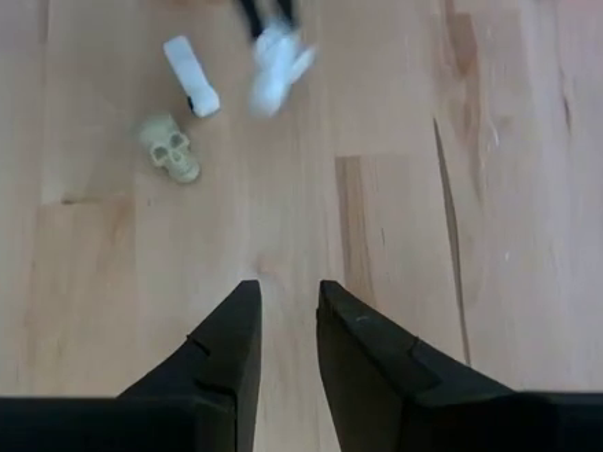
Tell me the distance between the surface at column 213, row 278 and the surface at column 394, row 368. -> 126 mm
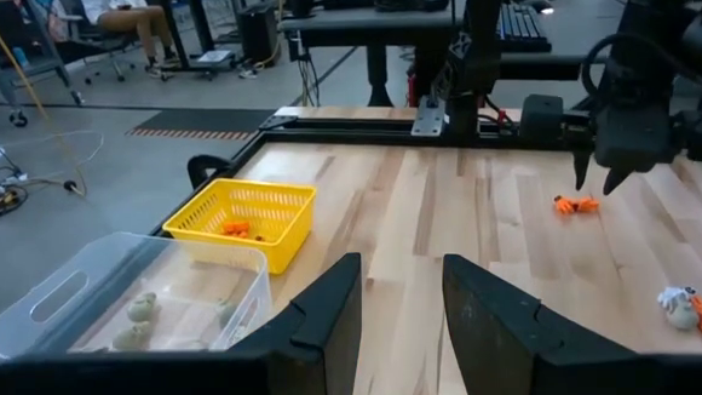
Tell me the distance between the surface at column 78, row 205 and the surface at column 374, row 99. -> 2003 mm
